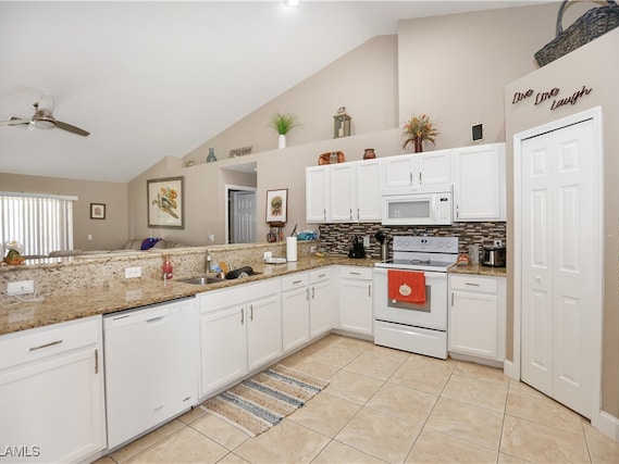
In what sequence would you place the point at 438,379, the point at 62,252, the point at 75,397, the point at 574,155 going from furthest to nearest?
the point at 62,252
the point at 438,379
the point at 574,155
the point at 75,397

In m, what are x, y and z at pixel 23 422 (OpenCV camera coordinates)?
(-1.37, 0.91, 1.50)

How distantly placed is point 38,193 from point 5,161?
3.04 ft

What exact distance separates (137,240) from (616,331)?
8.21 metres

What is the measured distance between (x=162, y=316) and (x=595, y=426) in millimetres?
2947

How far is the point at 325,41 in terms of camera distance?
4.42 m

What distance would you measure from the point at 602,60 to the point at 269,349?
128 inches

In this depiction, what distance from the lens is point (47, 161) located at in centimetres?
617

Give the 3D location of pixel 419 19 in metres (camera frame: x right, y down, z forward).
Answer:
(1.39, -2.69, 3.91)

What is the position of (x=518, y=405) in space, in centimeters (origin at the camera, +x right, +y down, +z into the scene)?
(157, 131, 232)

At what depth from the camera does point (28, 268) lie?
2.01m

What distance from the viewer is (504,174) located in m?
3.00

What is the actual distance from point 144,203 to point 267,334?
6.22 meters

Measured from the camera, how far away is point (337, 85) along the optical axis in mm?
4781

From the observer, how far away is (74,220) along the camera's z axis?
7.22 metres

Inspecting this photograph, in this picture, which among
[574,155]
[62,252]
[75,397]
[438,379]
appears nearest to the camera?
[75,397]

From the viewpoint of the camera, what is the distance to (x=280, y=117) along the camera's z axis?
17.0 feet

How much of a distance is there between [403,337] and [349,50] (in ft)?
13.5

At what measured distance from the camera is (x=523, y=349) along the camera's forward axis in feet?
8.56

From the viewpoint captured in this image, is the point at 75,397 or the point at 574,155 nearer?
the point at 75,397

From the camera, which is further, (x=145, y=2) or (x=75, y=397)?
(x=145, y=2)

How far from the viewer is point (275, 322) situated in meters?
2.95

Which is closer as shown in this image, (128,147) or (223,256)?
(223,256)
